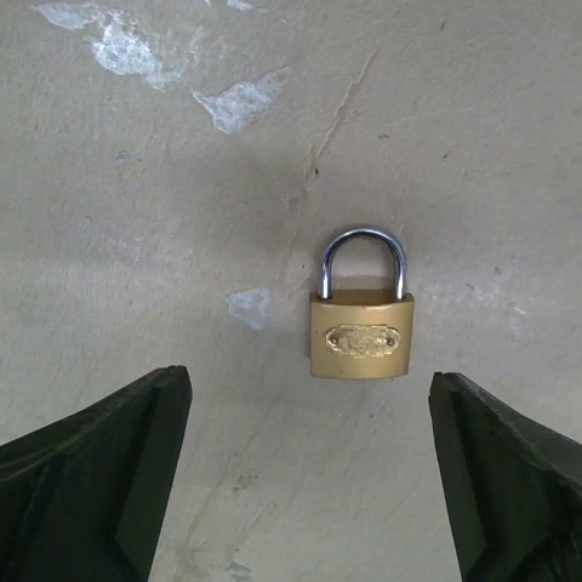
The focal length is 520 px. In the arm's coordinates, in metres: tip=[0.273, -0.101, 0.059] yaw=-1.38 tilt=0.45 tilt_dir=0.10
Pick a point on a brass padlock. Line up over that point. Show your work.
Brass padlock: pixel (361, 318)
Spot straight below the gripper: (308, 321)
Error right in the picture ≈ 0.019 m
Error up in the picture ≈ 0.002 m
Picture right, in the arm's axes = (cos(yaw), sin(yaw)) = (cos(-1.38), sin(-1.38)) = (0.190, -0.982)
Picture up, in the arm's axes = (-sin(yaw), cos(yaw)) = (0.982, 0.190)
Move = error right · picture right + error up · picture up = 0.019 · (0.190, -0.982) + 0.002 · (0.982, 0.190) = (0.006, -0.018) m
Target = tip + move = (0.273, -0.101) + (0.006, -0.018) = (0.279, -0.119) m
Distance to move = √(0.006² + (-0.018)²) = 0.019 m
Lined up before the move (within 0.02 m)? 0.019 < 0.02, so yes
